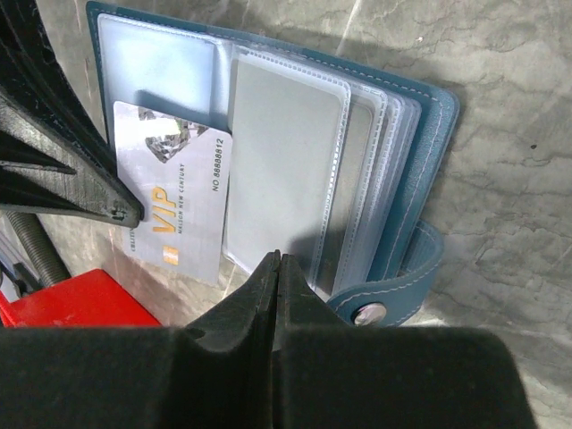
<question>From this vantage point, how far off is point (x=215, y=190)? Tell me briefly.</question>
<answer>Roughly 6.7 inches.</answer>
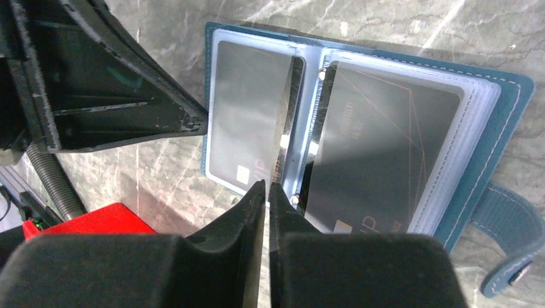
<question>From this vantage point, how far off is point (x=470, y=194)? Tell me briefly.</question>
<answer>Roughly 4.3 inches.</answer>
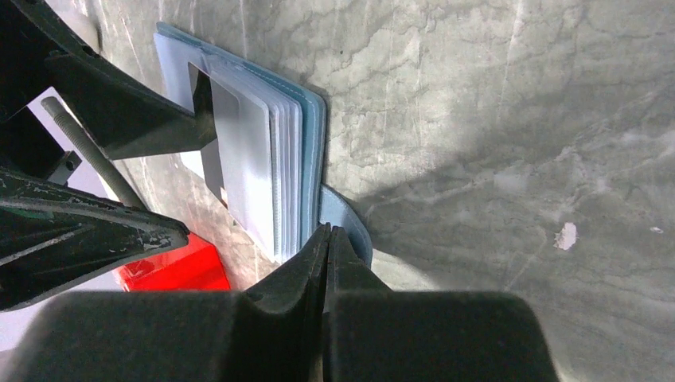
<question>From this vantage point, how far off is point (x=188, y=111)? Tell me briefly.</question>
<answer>Roughly 8.0 inches.</answer>
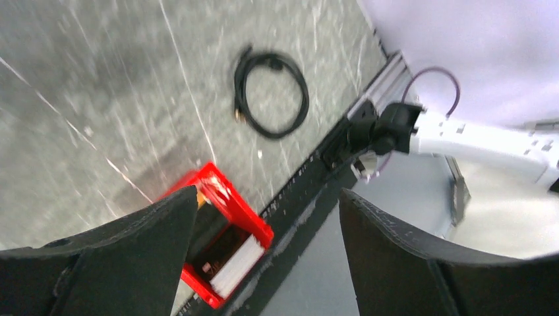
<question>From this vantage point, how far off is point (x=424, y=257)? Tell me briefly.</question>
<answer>Roughly 2.5 inches.</answer>
